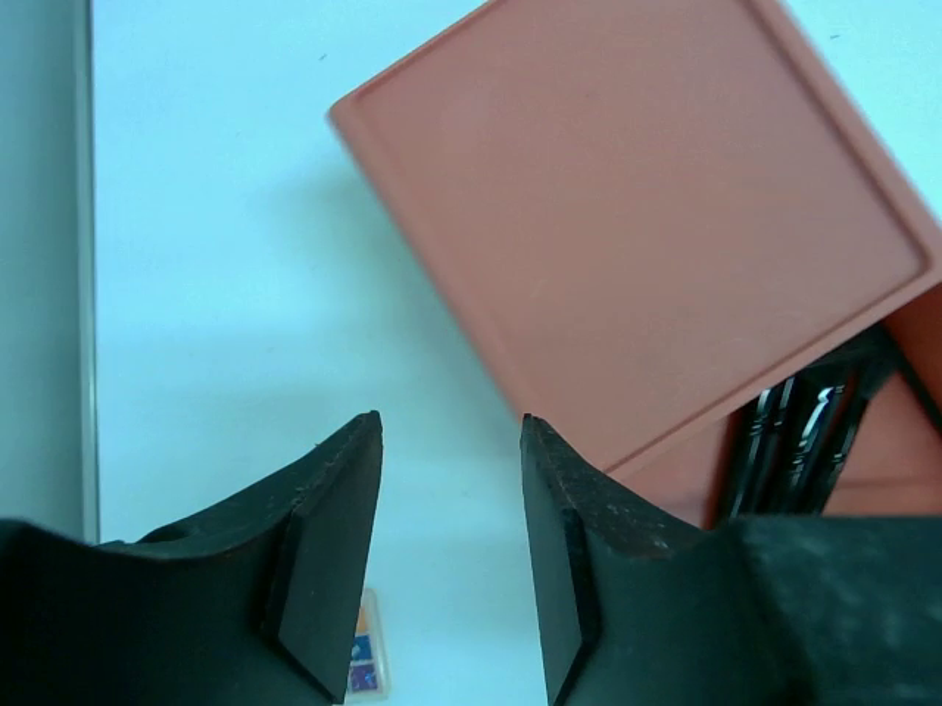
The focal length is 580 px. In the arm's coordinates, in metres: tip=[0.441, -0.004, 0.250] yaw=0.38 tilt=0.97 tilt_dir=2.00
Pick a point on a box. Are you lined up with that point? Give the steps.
Box: pixel (633, 221)
Going straight down, the gripper lands at: (492, 414)
Error right in the image ≈ 0.066 m
Error up in the image ≈ 0.080 m
Image right, in the arm's axes = (cos(yaw), sin(yaw)) = (cos(0.38), sin(0.38)) = (0.929, 0.371)
Image up, in the arm's axes = (-sin(yaw), cos(yaw)) = (-0.371, 0.929)
Move = error right · image right + error up · image up = 0.066 · (0.929, 0.371) + 0.080 · (-0.371, 0.929) = (0.032, 0.099) m
Goal = tip + move = (0.441, -0.004) + (0.032, 0.099) = (0.473, 0.095) m
Length of the move = √(0.032² + 0.099²) = 0.104 m
Lined up (within 0.02 m)? 0.104 ≥ 0.02, so no
